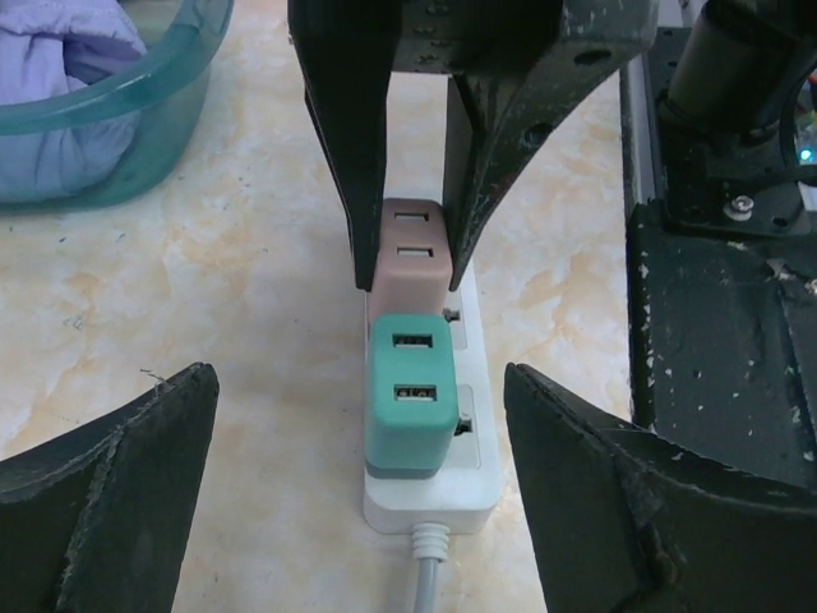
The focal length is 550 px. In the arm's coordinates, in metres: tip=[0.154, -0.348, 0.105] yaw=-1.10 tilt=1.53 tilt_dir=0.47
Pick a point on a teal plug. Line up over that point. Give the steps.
Teal plug: pixel (410, 422)
Spot straight below the gripper: (362, 408)
Offset right in the picture ~ 0.014 m
Offset up in the picture ~ -0.006 m
Picture right, in the arm's axes = (cos(yaw), sin(yaw)) = (cos(-1.10), sin(-1.10)) = (0.454, -0.891)
Picture up, in the arm's axes = (-sin(yaw), cos(yaw)) = (0.891, 0.454)
Move = offset right * picture right + offset up * picture up = 0.014 * (0.454, -0.891) + (-0.006) * (0.891, 0.454) = (0.001, -0.015) m
Goal = tip + move = (0.154, -0.348) + (0.001, -0.015) = (0.155, -0.363) m
Length of the move = sqrt(0.001**2 + (-0.015)**2) = 0.015 m
Lined up before moving (within 0.02 m)? 0.015 < 0.02, so yes
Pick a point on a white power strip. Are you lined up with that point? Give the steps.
White power strip: pixel (451, 498)
Spot straight below the gripper: (362, 408)
Offset right in the picture ~ 0.027 m
Offset up in the picture ~ -0.013 m
Picture right, in the arm's axes = (cos(yaw), sin(yaw)) = (cos(-1.10), sin(-1.10)) = (0.454, -0.891)
Picture up, in the arm's axes = (-sin(yaw), cos(yaw)) = (0.891, 0.454)
Move = offset right * picture right + offset up * picture up = 0.027 * (0.454, -0.891) + (-0.013) * (0.891, 0.454) = (0.001, -0.030) m
Goal = tip + move = (0.154, -0.348) + (0.001, -0.030) = (0.155, -0.378) m
Length of the move = sqrt(0.001**2 + (-0.030)**2) = 0.030 m
Lined up (within 0.02 m)? 0.030 >= 0.02, so no
